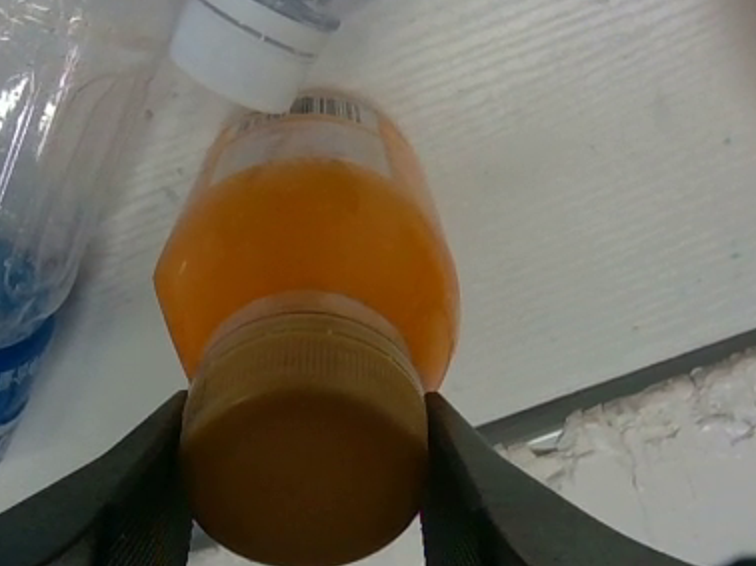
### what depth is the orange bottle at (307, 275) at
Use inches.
5.7

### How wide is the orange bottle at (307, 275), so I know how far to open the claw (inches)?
2.3

